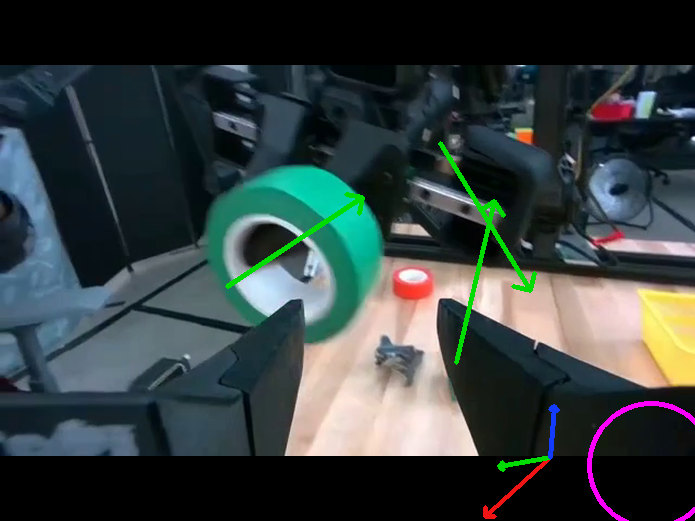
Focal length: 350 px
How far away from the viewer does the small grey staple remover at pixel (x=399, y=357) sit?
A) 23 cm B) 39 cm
B
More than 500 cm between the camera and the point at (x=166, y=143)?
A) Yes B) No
B
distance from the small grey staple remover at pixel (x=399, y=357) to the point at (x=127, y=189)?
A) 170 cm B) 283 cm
B
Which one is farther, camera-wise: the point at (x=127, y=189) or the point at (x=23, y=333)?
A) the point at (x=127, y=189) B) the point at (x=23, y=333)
A
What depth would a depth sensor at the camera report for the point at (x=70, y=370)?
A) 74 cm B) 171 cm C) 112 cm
B
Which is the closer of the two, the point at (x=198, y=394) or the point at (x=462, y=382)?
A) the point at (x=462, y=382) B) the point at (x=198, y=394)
B
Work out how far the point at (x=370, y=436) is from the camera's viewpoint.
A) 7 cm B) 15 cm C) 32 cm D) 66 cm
C
